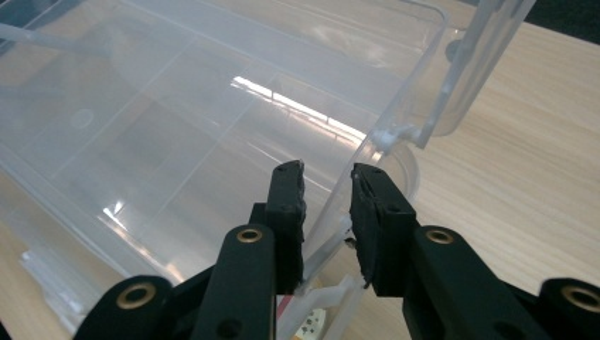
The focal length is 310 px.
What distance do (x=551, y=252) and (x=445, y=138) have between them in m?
0.13

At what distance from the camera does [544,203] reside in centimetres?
27.0

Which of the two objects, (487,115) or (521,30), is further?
(521,30)

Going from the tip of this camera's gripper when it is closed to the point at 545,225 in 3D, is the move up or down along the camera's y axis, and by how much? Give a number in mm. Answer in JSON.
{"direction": "down", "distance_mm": 42}

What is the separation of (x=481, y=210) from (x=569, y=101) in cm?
15.9

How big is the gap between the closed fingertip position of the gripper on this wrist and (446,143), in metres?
0.24

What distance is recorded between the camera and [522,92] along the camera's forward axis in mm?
322

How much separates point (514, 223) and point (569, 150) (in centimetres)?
9.6

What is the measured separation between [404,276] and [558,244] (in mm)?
261

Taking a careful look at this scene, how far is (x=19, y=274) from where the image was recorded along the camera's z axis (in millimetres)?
292

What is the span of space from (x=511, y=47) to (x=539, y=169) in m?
0.16

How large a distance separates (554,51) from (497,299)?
1.349 ft

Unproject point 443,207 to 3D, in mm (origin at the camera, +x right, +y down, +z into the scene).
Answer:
(131, 34, 279)

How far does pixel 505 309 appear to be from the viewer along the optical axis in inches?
2.00

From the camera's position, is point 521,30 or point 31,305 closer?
point 31,305

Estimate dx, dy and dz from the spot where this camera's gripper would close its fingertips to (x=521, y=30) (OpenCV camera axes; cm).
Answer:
(25.2, -17.0, 24.6)

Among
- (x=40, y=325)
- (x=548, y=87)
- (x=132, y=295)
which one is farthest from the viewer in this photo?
(x=548, y=87)

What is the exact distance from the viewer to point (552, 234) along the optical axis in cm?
25.8

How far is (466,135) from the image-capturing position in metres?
0.31

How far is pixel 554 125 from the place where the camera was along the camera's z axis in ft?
0.99

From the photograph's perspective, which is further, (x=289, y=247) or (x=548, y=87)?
(x=548, y=87)

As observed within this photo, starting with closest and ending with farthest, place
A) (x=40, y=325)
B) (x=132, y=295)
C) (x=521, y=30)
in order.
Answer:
(x=132, y=295) < (x=40, y=325) < (x=521, y=30)

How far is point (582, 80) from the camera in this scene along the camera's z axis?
32.1cm

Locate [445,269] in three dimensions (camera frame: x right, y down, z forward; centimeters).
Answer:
(2.9, 2.0, 6.1)

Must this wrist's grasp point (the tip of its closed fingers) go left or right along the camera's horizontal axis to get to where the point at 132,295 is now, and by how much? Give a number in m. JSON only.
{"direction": "left", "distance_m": 0.039}

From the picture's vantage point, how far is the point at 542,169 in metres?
0.28

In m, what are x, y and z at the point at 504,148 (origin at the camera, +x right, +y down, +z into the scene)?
(0.199, -0.021, 0.297)
